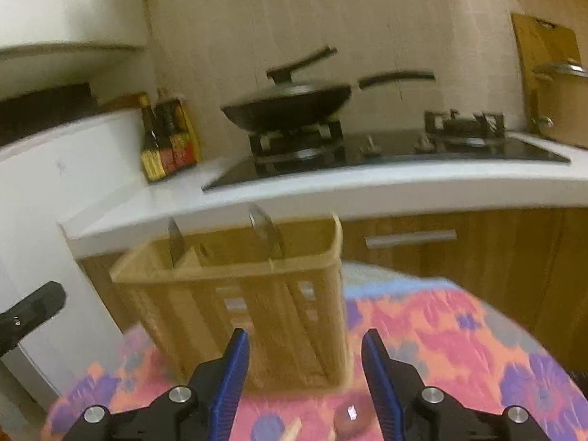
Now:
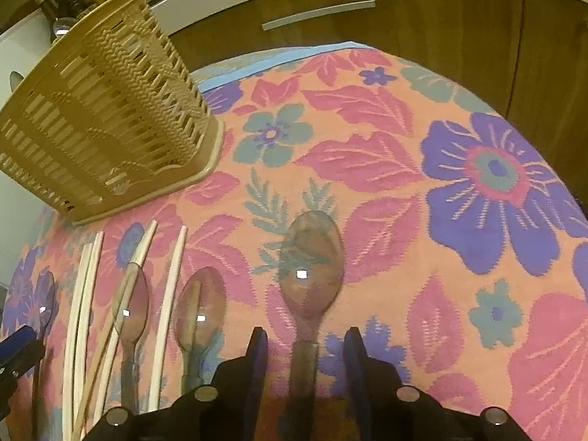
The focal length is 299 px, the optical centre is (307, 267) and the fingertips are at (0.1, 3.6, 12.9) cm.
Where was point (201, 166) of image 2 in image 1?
[339, 381]
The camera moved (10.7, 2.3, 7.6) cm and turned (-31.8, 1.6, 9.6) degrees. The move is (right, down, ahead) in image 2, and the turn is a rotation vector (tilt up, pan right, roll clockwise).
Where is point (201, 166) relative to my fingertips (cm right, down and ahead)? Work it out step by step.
In image 1: (339, 381)
Lens distortion: too large to triangulate
Depth by eye ≈ 19.7 cm
Right of the camera ≈ -7.7 cm
Down from the camera ≈ -7.3 cm
From the fingertips = (right, down, depth) - fingertips = (-7.7, -7.3, 19.7) - (0.1, 3.6, 12.9) = (-7.8, -10.9, 6.8) cm
Between the fingers? no
